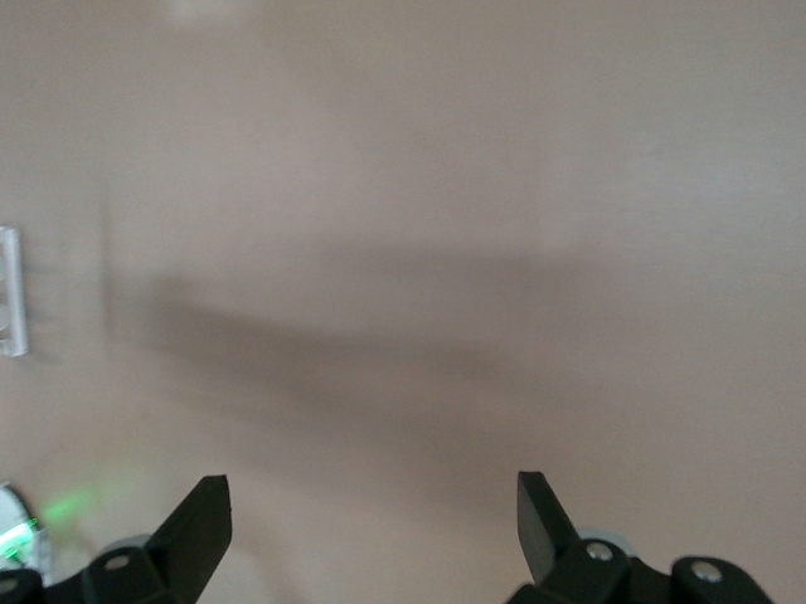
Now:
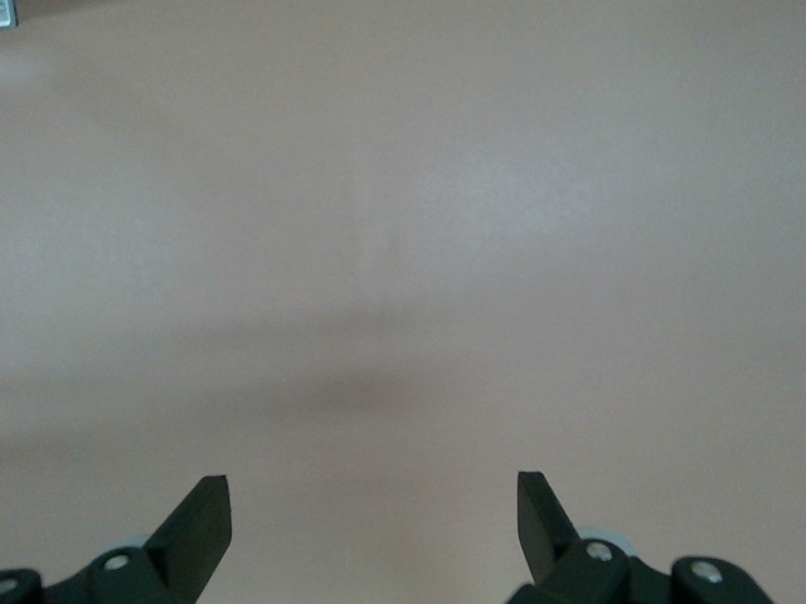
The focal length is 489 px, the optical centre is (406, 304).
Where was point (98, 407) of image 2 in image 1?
[246, 349]
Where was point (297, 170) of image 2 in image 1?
[482, 138]
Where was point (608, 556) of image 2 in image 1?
on the gripper
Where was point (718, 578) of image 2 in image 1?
on the gripper
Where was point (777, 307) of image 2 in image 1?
out of view
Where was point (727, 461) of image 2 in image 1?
out of view
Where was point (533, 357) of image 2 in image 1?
[737, 425]
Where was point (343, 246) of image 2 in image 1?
[518, 236]
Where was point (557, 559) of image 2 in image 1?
on the gripper
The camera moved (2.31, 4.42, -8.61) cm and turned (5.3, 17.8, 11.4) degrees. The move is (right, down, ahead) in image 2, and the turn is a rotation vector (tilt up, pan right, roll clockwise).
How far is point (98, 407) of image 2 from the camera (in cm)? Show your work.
Same point in image 1: (246, 349)
Lens distortion: small
Corrected for the turn = (246, 349) rotated by (-5.3, -17.8, -11.4) degrees = (68, 461)
Disparity in y = 461 − 407 = 54 px
Pixels from centre = 461 − 304 = 157 px
Depth = (focal length × move down − pixels from centre × move ahead) ÷ disparity = (489 × 4.42 − 157 × (-8.61)) ÷ 54 = (2161.38 − (-1351.77)) ÷ 54 = 3513.15 ÷ 54 = 65.1 cm
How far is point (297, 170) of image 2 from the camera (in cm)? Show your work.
Same point in image 1: (482, 138)
Lens distortion: small
Corrected for the turn = (482, 138) rotated by (-5.3, -17.8, -11.4) degrees = (300, 189)
Disparity in y = 189 − 170 = 19 px
Pixels from centre = 189 − 304 = -115 px
Depth = (focal length × move down − pixels from centre × move ahead) ÷ disparity = (489 × 4.42 − (-115) × (-8.61)) ÷ 19 = (2161.38 − 990.15) ÷ 19 = 1171.23 ÷ 19 = 61.6 cm
